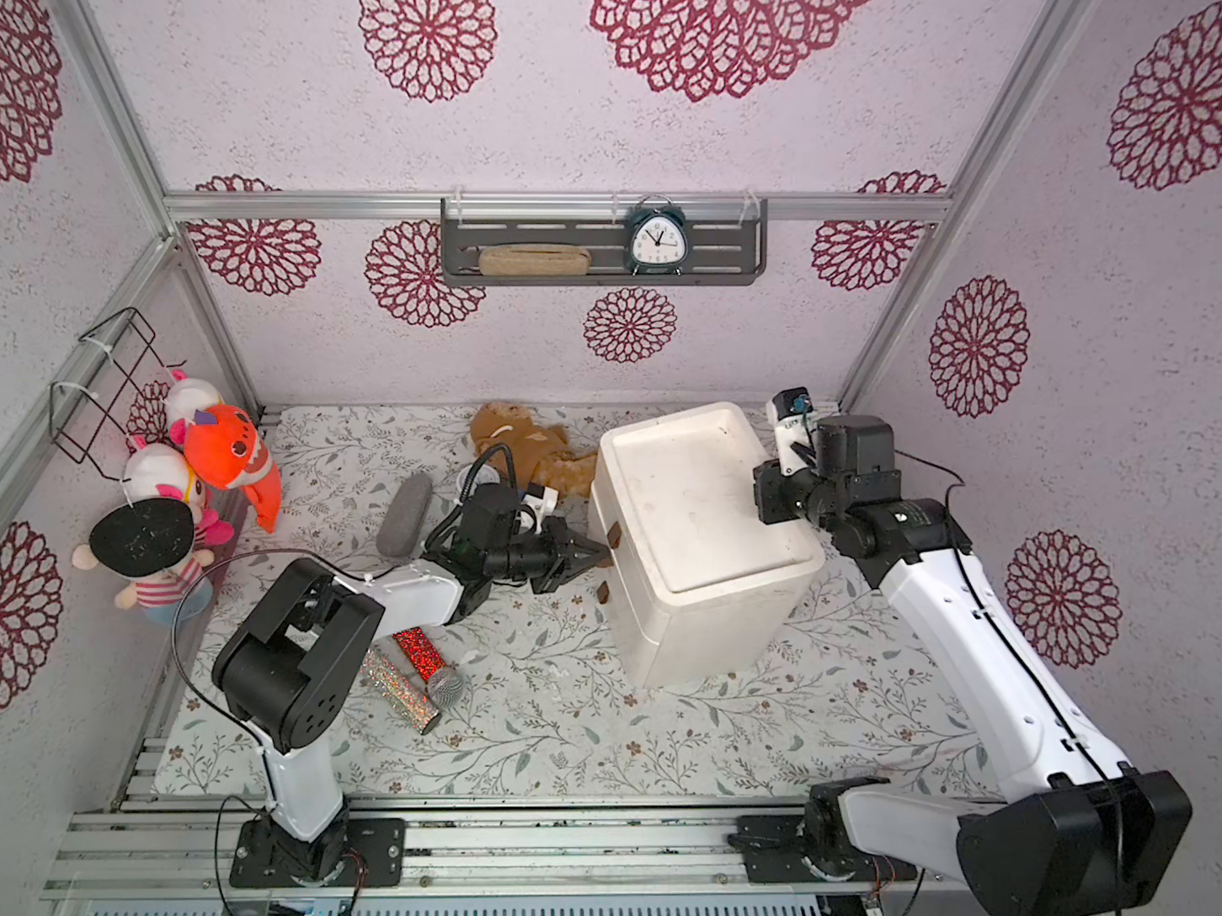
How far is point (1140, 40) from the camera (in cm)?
68.7
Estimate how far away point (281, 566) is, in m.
1.016
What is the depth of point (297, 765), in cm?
55.4
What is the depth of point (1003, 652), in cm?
45.4
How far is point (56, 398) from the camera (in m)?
0.730
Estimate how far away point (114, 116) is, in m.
0.828
